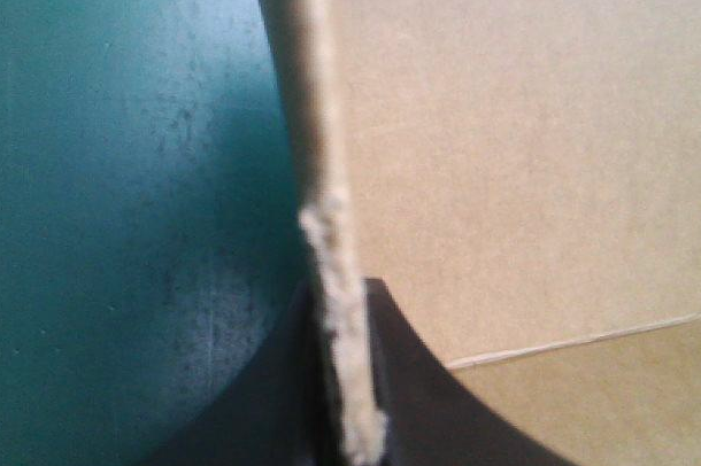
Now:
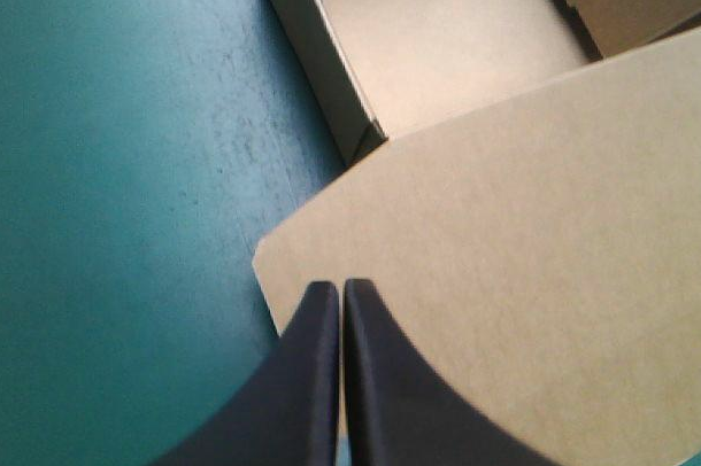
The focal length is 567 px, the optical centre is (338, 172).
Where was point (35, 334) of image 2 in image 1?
out of view
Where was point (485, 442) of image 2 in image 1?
on the gripper
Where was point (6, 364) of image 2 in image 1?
out of view
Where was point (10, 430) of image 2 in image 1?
out of view
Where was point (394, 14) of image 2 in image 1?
[441, 143]
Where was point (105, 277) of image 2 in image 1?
out of view
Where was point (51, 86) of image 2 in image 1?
out of view
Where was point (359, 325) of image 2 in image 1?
on the gripper
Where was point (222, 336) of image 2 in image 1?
out of view
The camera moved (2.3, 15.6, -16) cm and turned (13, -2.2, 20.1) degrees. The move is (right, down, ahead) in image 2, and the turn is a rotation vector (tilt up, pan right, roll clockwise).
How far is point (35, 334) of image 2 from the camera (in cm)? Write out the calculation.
Match in image 1: out of view, so can't triangulate
Estimated depth: about 34.6 cm
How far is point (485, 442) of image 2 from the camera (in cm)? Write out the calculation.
Match in image 1: it moves with the camera, so can't triangulate
Estimated depth: about 6.4 cm
